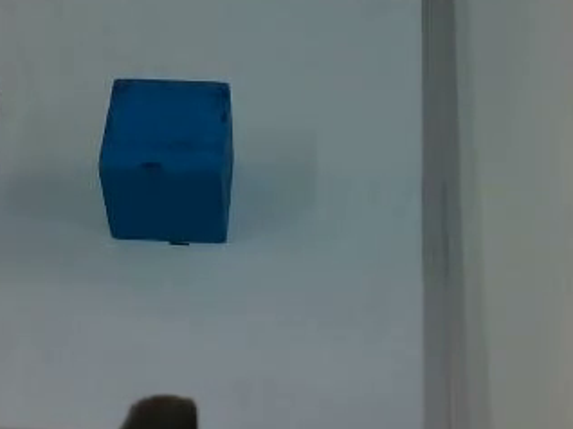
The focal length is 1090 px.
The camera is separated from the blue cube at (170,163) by 425 mm.
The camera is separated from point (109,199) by 441 mm.
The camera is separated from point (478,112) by 523 mm.
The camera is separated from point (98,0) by 564 mm.
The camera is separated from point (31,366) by 430 mm.
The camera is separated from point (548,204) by 488 mm.
